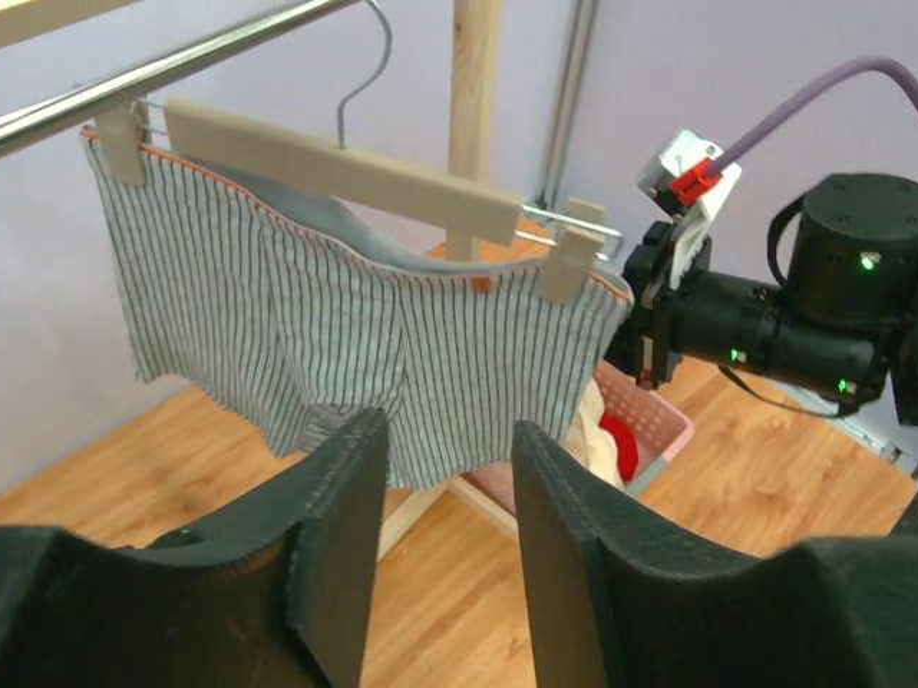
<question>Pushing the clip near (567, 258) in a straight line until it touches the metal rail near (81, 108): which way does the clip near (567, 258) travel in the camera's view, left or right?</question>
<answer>Left.</answer>
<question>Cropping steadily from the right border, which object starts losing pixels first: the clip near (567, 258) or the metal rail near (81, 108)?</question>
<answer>The clip.</answer>
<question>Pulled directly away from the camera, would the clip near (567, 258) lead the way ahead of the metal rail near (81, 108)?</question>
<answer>Yes.</answer>
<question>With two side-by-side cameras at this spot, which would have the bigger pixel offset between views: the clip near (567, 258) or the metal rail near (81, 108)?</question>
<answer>The metal rail.</answer>
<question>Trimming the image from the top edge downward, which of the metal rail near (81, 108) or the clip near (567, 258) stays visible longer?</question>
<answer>The clip.</answer>
